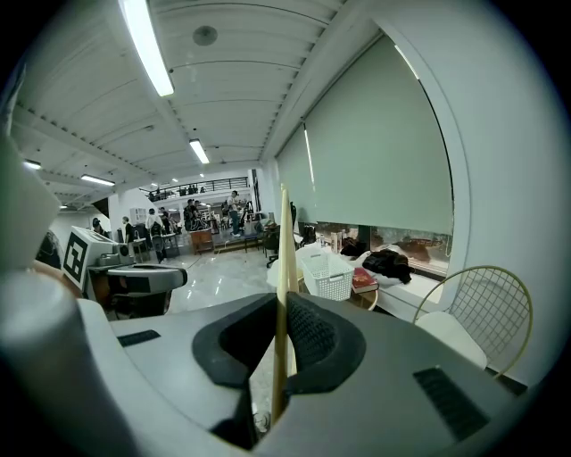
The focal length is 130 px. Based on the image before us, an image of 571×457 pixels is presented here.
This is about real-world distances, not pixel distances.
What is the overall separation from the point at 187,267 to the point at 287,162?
3.435m

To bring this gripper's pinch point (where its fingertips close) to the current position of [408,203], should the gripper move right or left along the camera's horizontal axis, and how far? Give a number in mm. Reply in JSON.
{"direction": "right", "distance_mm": 981}

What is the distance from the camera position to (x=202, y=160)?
9.380 ft

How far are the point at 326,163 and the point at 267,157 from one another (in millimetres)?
2662

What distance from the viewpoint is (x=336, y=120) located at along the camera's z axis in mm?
1317

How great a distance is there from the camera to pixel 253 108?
75.10 inches

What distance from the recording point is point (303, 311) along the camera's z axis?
0.084 meters

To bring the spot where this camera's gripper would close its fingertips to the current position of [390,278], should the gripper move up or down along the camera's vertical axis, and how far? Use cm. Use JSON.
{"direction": "down", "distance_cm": 38.2}

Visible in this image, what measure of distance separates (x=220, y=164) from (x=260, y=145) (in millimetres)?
1513

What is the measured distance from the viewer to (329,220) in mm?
1875

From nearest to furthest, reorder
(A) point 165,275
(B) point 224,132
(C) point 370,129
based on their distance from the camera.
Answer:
(A) point 165,275 < (C) point 370,129 < (B) point 224,132

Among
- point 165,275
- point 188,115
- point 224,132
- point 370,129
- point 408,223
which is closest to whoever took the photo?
point 165,275

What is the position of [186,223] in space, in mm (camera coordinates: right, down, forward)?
(-3230, -57, 3885)

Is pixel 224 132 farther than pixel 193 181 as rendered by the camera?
No

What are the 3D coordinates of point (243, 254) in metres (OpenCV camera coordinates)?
(-1.090, 0.778, 3.411)

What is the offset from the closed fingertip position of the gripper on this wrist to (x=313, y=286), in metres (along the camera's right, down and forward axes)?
(0.176, 0.305, 0.624)

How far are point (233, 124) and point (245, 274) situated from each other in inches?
115.40

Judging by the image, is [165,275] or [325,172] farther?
[325,172]

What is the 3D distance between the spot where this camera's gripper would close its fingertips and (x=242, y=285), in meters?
2.132

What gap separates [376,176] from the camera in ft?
3.466

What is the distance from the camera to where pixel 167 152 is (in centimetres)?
238.6

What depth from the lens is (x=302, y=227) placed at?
2.831m

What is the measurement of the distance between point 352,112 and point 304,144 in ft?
3.703

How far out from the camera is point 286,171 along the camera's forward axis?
10.060 feet

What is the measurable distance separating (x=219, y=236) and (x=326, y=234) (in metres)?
3.987

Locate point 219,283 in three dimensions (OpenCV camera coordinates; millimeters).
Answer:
(-1090, 968, 2010)

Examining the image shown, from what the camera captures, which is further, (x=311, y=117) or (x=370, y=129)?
(x=311, y=117)
